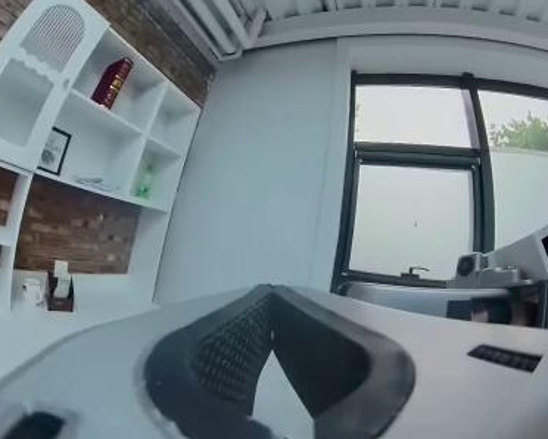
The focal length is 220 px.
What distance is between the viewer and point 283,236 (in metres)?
1.237

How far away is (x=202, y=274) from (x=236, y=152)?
32.20 inches

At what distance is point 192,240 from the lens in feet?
4.667

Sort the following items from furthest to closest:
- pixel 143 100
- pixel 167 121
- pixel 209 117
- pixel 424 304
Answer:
pixel 209 117 > pixel 167 121 > pixel 143 100 > pixel 424 304

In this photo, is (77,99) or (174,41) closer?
(77,99)

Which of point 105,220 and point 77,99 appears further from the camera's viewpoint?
point 105,220

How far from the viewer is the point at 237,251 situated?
1.311 meters

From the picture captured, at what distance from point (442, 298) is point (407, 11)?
188.3cm

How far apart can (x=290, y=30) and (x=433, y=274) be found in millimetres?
1941

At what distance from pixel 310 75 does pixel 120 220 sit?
5.080ft

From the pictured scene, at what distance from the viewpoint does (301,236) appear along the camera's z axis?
3.966 ft

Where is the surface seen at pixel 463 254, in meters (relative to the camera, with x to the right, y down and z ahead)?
(1.165, 0.260, 1.165)

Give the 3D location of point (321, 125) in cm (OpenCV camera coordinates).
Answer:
(29.5, -56.0, 124.8)

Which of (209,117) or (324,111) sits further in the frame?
(209,117)

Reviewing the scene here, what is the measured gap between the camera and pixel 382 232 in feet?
4.430

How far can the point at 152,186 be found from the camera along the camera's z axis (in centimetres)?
119.1

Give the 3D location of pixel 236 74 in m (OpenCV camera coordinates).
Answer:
(-0.307, -1.166, 1.540)

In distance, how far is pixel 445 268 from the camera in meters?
1.198

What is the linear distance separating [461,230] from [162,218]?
70.52 inches

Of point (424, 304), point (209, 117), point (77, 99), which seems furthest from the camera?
point (209, 117)

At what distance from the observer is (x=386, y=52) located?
120.8 cm

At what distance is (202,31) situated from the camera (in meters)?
1.179

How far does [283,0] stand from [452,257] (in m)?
2.139
